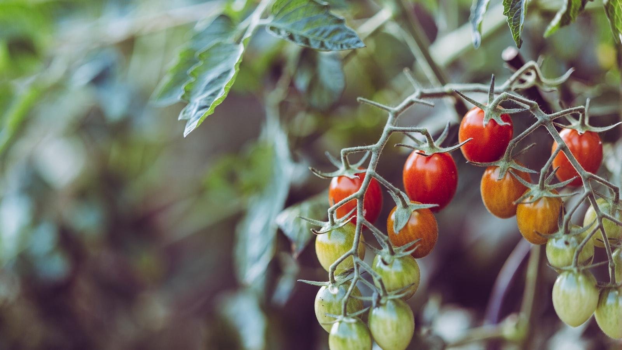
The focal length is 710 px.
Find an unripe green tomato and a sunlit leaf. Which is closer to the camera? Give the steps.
Unripe green tomato: pixel (575, 297), depth ≈ 32.8 cm
Sunlit leaf: pixel (191, 58), depth ≈ 44.6 cm
Depths: 32.8 < 44.6
Closer to the camera: unripe green tomato
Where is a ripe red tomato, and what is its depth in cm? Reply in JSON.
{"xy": [430, 179], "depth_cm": 36.5}
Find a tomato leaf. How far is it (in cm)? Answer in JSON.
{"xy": [264, 211], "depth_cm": 49.9}
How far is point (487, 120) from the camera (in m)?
0.347
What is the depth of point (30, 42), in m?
0.650
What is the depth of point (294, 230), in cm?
42.2
